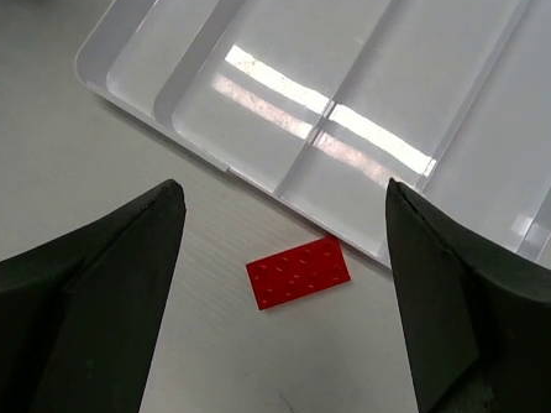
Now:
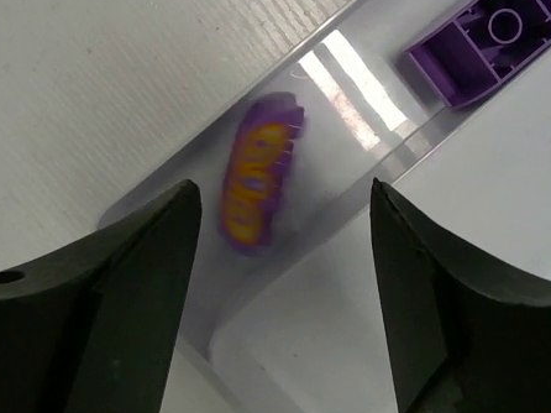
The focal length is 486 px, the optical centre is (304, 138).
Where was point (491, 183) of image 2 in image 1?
out of view
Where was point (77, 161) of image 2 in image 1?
[71, 68]
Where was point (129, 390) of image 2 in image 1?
on the gripper
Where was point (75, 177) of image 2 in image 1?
[72, 77]
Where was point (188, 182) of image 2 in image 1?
on the gripper
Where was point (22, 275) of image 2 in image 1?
on the gripper
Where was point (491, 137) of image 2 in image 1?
out of view
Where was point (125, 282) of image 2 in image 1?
on the gripper
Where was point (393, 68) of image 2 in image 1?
out of view
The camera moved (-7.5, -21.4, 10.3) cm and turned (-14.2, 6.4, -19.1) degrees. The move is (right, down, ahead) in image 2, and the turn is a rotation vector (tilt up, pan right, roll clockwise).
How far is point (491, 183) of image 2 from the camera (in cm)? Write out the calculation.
Match in image 1: out of view, so can't triangulate
Estimated depth: about 22.7 cm
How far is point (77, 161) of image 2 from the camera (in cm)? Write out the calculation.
Match in image 1: (71, 68)
Lens distortion: small
Corrected for the turn = (71, 68) rotated by (14.2, -6.4, 19.1) degrees = (39, -166)
Parallax in y = -166 - 161 = -327 px
Pixels from centre = -166 - 138 = -304 px
Depth = (focal length * move down - pixels from centre * move ahead) / parallax = (486 * (-21.4) - (-304) * 10.3) / (-327) = (-10400.4 - (-3131.2)) / (-327) = -7269.2 / (-327) = 22.2 cm
